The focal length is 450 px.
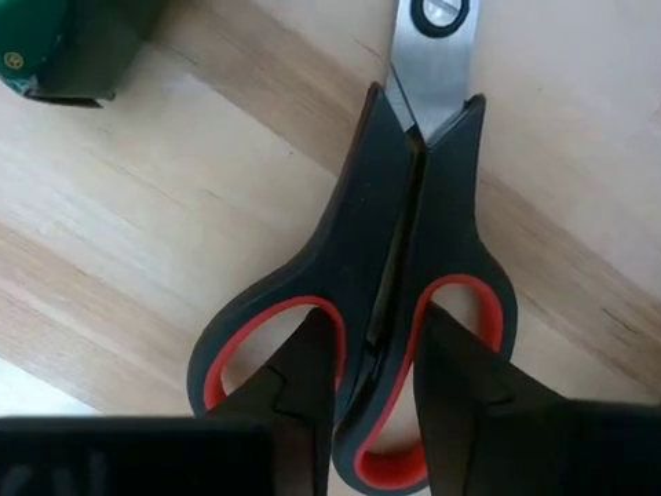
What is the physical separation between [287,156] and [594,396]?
0.11 meters

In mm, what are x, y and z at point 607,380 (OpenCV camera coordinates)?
(77, 37, 124)

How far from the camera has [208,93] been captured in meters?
0.10

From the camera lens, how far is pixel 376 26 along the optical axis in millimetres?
95

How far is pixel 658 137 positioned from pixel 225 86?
0.10 meters

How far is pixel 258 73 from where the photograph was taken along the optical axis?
96mm

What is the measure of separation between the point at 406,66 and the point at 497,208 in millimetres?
41

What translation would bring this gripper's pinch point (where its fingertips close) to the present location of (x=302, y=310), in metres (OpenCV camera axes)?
(-0.015, -0.003, 0.001)

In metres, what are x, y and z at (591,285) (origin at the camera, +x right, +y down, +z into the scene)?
(0.067, 0.010, 0.115)

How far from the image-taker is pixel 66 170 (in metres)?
0.10

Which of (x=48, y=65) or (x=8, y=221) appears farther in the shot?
(x=8, y=221)

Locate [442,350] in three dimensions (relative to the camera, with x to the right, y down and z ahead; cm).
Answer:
(2.0, 1.8, 8.0)

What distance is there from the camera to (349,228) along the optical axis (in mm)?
96

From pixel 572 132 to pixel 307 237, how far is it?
0.217ft

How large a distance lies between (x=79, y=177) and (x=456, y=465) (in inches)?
3.84

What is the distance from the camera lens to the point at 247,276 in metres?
0.11

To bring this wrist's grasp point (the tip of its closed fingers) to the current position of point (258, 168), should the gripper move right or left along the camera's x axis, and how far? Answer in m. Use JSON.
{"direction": "left", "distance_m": 0.025}

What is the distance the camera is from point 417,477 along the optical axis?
119 millimetres

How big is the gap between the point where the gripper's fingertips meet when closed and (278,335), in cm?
2.1

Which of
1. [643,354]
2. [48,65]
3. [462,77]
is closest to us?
[48,65]

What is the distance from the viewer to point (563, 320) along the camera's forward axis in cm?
11.8

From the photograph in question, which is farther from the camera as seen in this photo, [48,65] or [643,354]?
[643,354]

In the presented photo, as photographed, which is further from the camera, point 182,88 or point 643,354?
point 643,354

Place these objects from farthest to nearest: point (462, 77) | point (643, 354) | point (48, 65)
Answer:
point (643, 354) → point (462, 77) → point (48, 65)

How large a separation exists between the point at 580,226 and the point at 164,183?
0.10 meters

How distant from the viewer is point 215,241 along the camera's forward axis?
10.7 centimetres

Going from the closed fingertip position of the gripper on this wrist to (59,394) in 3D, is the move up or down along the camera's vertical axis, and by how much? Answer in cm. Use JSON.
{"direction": "down", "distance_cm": 2.0}
